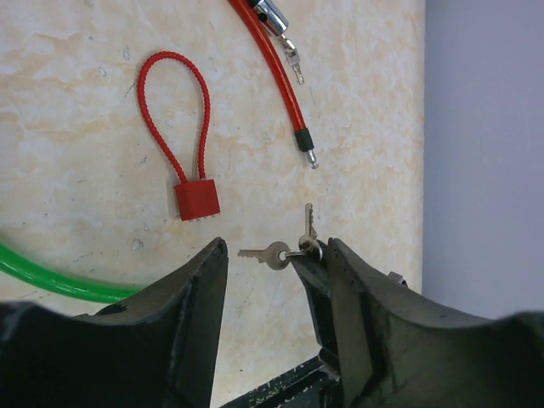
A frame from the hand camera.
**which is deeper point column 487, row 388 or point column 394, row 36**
point column 394, row 36

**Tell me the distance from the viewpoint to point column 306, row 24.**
around 40.1 cm

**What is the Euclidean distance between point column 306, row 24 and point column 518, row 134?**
around 46.8 cm

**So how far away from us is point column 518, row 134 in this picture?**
around 60.6 cm

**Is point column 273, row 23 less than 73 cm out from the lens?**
yep

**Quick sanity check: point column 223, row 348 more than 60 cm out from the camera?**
nope

